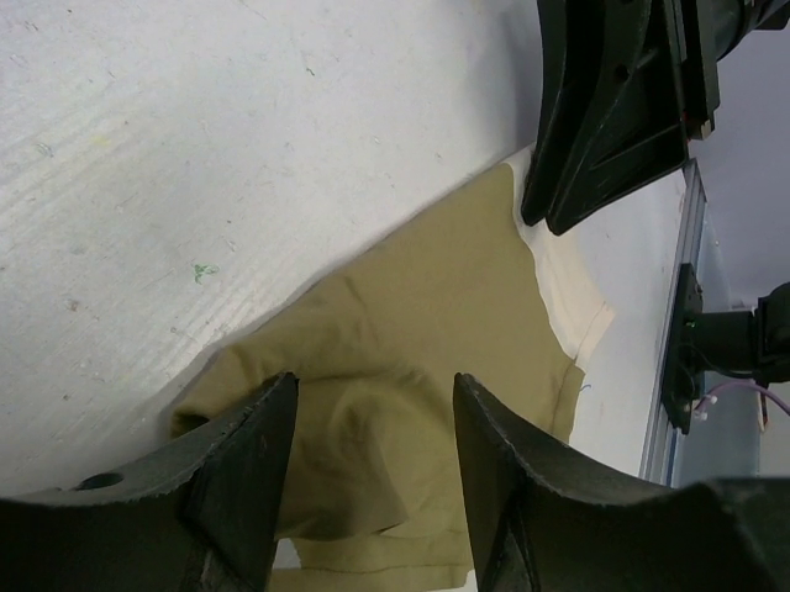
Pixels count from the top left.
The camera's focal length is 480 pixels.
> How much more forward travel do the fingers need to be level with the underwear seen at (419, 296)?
About 54 millimetres along the axis.
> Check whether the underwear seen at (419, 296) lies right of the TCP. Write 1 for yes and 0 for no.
1
